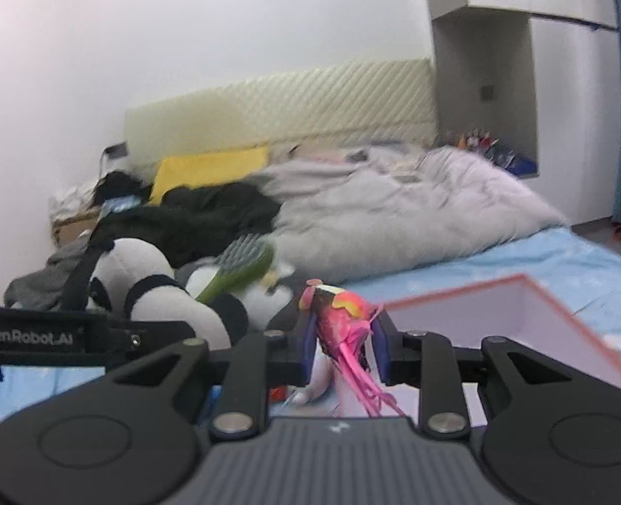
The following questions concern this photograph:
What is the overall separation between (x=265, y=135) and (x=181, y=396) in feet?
6.67

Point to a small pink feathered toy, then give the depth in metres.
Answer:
(343, 320), 0.138 metres

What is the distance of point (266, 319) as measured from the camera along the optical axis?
642 millimetres

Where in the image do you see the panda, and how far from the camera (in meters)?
[148,295], 0.184 meters

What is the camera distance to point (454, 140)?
1984mm

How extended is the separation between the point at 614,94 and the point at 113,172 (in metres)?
3.08

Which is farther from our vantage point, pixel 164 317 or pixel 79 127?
pixel 79 127

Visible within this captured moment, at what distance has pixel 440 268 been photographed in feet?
2.55

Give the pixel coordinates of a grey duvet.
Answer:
[399,211]

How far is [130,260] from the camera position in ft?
0.64

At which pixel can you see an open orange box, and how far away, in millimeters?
[596,344], 321 millimeters

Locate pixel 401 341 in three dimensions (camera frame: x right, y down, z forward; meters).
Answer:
(0.026, 0.026, 0.102)

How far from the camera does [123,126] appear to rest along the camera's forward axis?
198.9cm

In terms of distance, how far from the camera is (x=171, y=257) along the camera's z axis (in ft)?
2.55

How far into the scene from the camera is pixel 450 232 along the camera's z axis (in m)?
0.81

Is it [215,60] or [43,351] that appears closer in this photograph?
[43,351]

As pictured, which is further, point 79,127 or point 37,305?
point 79,127

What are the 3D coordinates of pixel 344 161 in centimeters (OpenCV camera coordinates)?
(13.9, -37.8, 147.9)

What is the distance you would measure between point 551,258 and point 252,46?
1880 mm

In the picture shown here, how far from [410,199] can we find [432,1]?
143.3 cm

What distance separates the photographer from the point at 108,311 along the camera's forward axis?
7.45 inches
